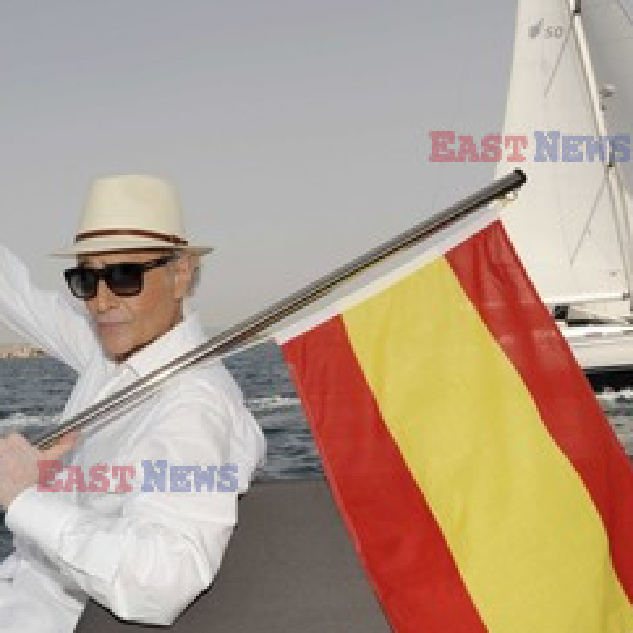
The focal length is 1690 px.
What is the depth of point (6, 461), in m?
2.886
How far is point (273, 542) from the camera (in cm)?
265.3
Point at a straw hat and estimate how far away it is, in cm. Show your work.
Position in the image: (132, 218)
Edges: (53, 252), (181, 215)
Span in pixels = sqrt((181 - 53)**2 + (252 - 215)**2) = 133 px
Actual span ~ 25.6 cm
Depth = focal length * actual span / span in pixels = 1690 * 25.6 / 133 = 325.3 cm
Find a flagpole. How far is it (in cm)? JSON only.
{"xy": [226, 338], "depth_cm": 271.3}
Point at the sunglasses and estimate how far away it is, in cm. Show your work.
Position in the image: (113, 278)
Edges: (69, 286), (176, 255)
Span in pixels = sqrt((176 - 69)**2 + (286 - 255)**2) = 111 px
Actual span ~ 21.3 cm
Depth = focal length * actual span / span in pixels = 1690 * 21.3 / 111 = 324.3 cm
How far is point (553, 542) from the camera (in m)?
2.594
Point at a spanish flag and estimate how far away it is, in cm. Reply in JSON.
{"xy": [482, 479], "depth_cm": 261.3}
